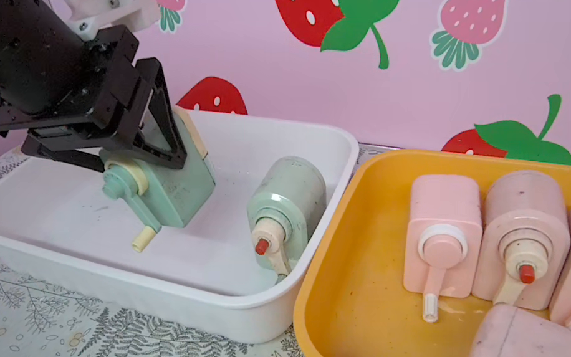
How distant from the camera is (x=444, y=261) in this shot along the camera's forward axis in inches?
12.36

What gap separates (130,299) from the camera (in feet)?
1.147

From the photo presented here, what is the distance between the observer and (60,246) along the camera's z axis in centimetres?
46.2

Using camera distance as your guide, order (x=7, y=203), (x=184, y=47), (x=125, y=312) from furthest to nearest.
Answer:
(x=184, y=47) > (x=7, y=203) > (x=125, y=312)

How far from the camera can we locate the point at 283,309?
0.305 meters

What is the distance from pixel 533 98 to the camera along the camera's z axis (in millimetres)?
494

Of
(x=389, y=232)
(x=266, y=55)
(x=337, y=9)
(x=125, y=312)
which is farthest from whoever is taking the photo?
(x=266, y=55)

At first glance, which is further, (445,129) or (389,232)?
(445,129)

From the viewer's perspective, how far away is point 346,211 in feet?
1.162

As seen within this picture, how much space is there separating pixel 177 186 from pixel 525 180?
268 mm

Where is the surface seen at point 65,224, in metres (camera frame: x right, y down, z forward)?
(-0.261, 0.053, 0.494)

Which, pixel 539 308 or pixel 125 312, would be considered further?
pixel 125 312

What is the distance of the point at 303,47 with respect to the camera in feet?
1.897

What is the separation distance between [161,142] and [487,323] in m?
0.255

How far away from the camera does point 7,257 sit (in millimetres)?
396

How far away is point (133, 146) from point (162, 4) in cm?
40.4

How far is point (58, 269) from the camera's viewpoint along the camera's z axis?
354mm

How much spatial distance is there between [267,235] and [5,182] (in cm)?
31.0

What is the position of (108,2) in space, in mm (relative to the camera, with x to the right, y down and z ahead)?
(-130, -118, 323)

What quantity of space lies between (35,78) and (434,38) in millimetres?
419

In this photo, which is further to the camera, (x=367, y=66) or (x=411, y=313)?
(x=367, y=66)

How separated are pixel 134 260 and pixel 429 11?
1.353 feet

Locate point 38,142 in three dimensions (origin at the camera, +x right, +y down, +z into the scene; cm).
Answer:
(-17.6, -2.3, 30.2)
